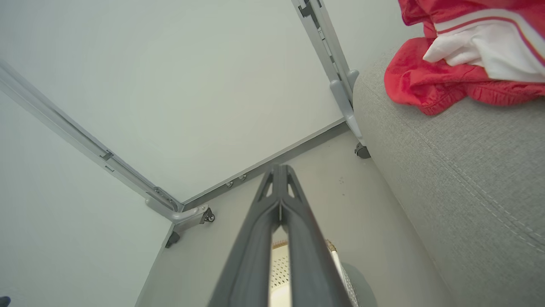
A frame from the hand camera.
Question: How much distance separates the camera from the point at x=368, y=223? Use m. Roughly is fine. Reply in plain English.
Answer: Relative to the camera, the point at x=368, y=223 sits at a depth of 0.56m.

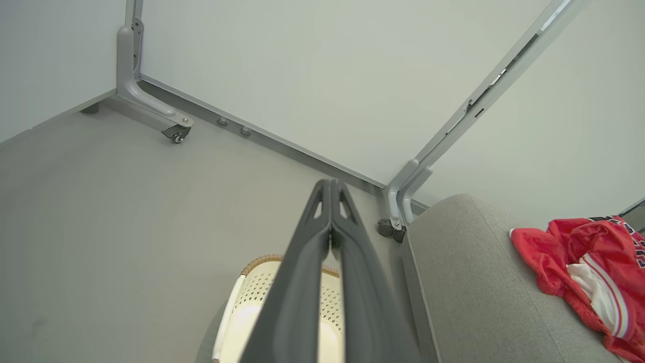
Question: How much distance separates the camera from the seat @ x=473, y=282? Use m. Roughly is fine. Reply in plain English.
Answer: Relative to the camera, the seat @ x=473, y=282 sits at a depth of 0.50m.

